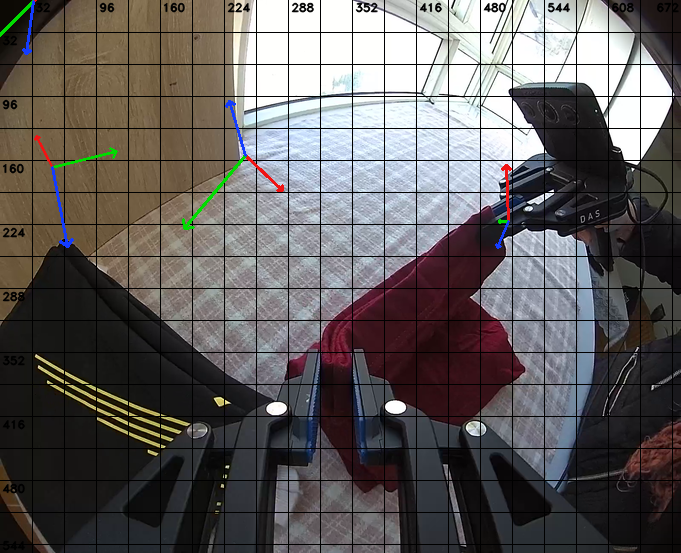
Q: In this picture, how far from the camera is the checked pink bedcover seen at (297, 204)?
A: The depth is 12.3 inches.
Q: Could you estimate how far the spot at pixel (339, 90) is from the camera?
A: About 21.3 inches.
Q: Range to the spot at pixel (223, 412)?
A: Roughly 5.7 inches from the viewpoint.
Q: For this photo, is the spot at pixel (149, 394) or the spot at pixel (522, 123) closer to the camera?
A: The spot at pixel (149, 394) sits closer.
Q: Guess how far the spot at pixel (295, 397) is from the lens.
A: Close to 3.2 inches.
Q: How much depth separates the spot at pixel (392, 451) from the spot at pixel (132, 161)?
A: 6.0 inches more distance.
